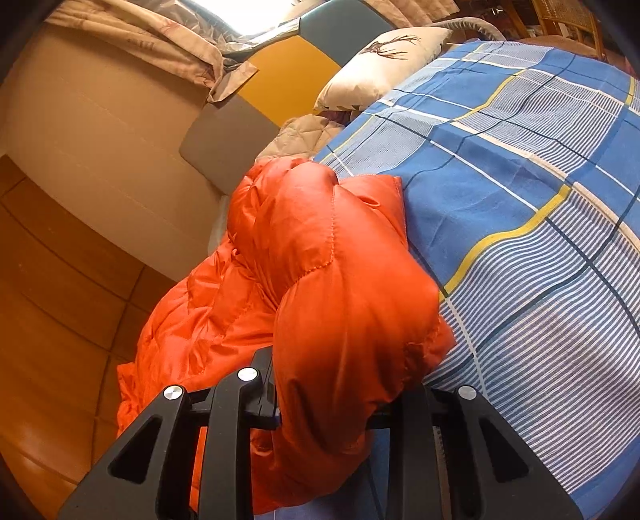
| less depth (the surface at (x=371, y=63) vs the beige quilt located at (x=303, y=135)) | surface at (x=371, y=63) |
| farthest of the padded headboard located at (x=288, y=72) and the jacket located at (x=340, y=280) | padded headboard |
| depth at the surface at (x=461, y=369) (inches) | 4.2 |
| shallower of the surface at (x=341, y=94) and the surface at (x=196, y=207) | surface at (x=341, y=94) |
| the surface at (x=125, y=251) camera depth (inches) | 53.9 |
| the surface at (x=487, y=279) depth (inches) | 4.6 |
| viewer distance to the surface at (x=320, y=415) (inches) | 2.5 |
